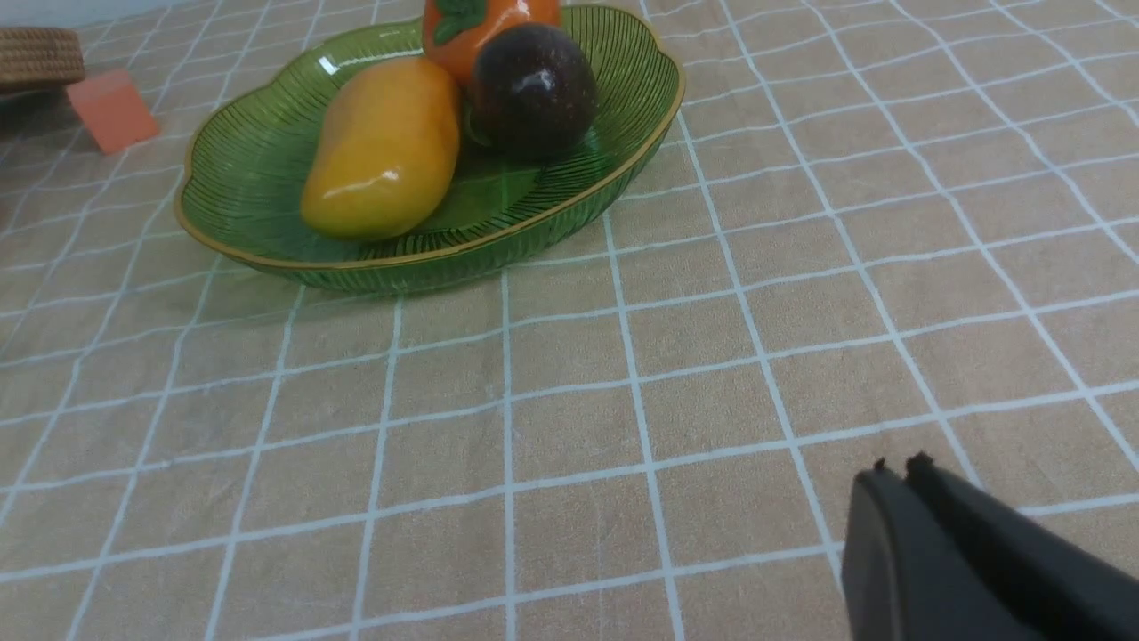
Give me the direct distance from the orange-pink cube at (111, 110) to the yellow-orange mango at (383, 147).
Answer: 25.6 centimetres
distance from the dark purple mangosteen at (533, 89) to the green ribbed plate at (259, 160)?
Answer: 16.8 centimetres
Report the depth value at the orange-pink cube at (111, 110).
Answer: 50.4 centimetres
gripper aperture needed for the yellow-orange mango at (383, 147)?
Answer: 6.5 centimetres
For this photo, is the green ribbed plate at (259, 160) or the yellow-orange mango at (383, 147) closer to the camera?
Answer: the yellow-orange mango
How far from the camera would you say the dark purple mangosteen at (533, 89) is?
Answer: 37.7 centimetres
